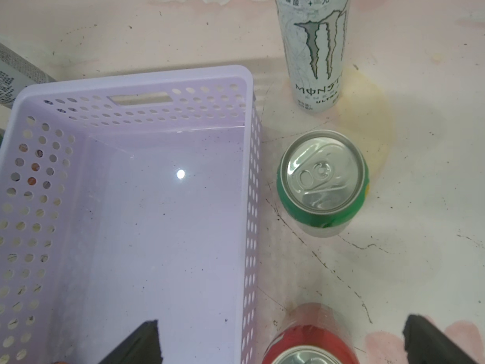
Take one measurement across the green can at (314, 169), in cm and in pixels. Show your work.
Actual span ≈ 6.1 cm
Edge pixels: (292, 143), (353, 216)
Span in the image = √((353 − 292)² + (216 − 143)²) = 95 px
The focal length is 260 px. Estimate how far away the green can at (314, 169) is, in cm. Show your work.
Distance = focal length × actual span / span in the image = 260 × 6.1 / 95 = 16.7 cm
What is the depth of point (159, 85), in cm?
25.5
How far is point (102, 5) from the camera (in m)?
0.411
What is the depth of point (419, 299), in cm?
24.7
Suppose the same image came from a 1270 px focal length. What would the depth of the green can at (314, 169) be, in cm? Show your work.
Distance = focal length × actual span / span in the image = 1270 × 6.1 / 95 = 81.5 cm
